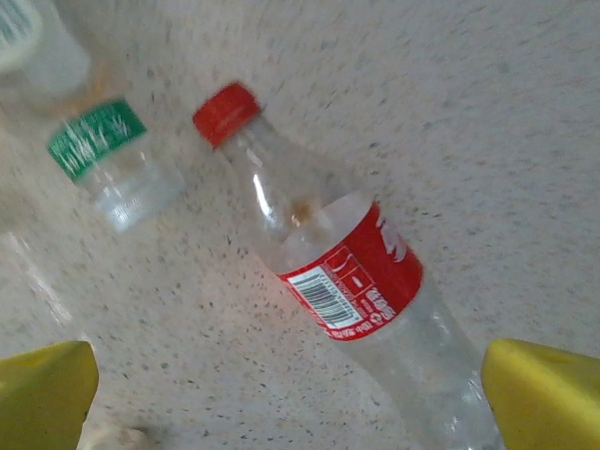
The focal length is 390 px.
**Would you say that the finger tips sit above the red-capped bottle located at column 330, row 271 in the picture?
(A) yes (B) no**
(B)

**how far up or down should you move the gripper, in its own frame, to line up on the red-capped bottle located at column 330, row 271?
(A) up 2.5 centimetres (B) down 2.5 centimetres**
(B)

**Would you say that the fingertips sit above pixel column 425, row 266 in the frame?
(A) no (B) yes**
(A)

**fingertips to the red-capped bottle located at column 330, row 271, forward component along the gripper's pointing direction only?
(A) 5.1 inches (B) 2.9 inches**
(B)

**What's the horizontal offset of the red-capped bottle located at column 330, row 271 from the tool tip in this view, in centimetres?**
Right 2.0 centimetres

